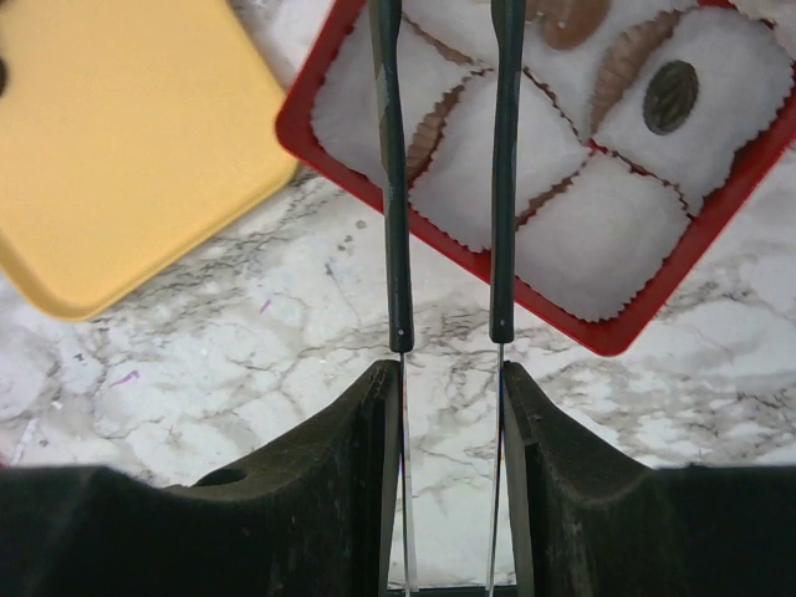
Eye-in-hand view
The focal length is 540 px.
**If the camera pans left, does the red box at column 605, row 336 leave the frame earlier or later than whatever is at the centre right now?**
Earlier.

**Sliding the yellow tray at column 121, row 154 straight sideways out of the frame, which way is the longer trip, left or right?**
Right.

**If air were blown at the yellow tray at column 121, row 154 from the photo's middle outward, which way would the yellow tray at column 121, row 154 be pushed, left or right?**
Left.

